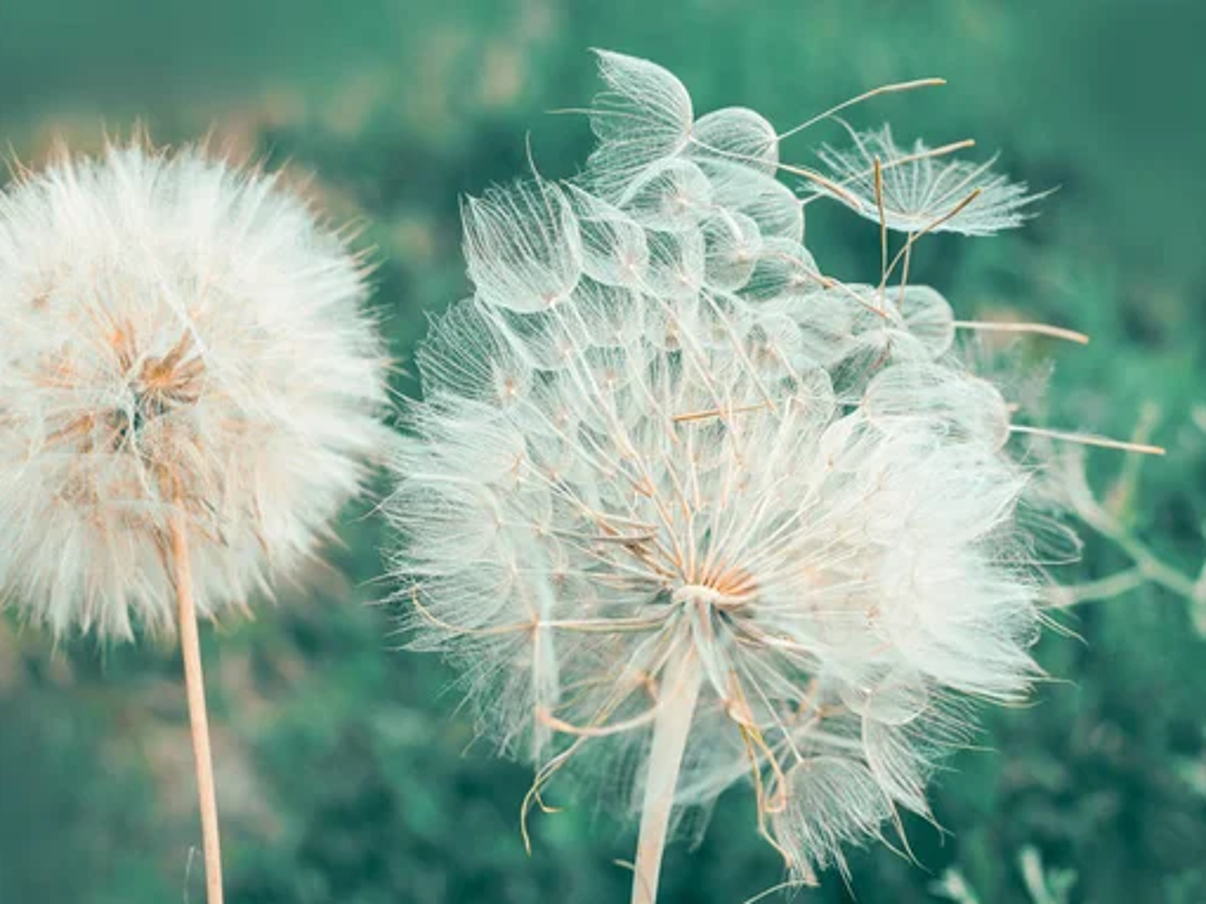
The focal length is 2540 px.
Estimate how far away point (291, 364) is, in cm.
32.5
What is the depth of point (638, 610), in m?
0.30
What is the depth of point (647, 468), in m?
0.31
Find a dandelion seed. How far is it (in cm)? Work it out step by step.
Pixel: (923, 187)
Edges: (822, 161), (1025, 211)
Size in the image = √((1025 − 822)² + (211 − 161)²) = 209 px
Physical size ≈ 2.6 cm
Distance = focal length × physical size / size in the image = 2540 × 2.6 / 209 = 31.6 cm
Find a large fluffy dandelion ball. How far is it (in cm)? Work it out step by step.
Pixel: (709, 494)
Edges: (603, 62), (857, 841)
Size in the image = √((857 − 603)² + (841 − 62)²) = 819 px
Physical size ≈ 9.9 cm
Distance = focal length × physical size / size in the image = 2540 × 9.9 / 819 = 30.7 cm
